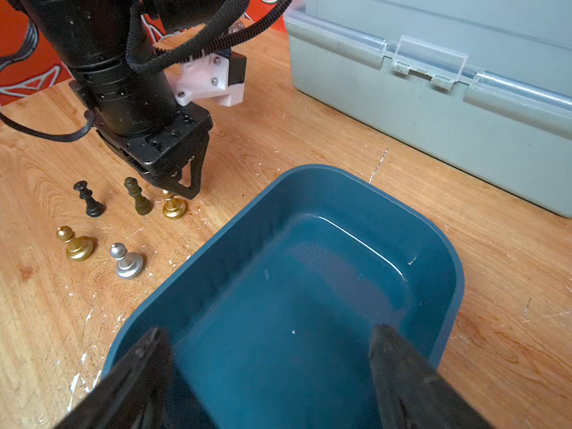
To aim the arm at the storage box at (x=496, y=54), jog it 0.219 m to the right and 0.075 m up.
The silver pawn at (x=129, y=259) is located 0.224 m from the end effector's fingertips.
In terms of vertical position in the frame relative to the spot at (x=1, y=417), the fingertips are further up.
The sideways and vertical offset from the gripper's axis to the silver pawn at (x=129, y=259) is 0.140 m to the left and 0.094 m down.
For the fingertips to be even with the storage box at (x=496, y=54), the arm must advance 0.231 m.
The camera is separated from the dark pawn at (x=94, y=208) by 0.316 m.
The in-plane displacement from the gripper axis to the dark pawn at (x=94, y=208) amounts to 0.204 m to the left and 0.077 m down.
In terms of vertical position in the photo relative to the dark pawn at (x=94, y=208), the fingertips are further down.
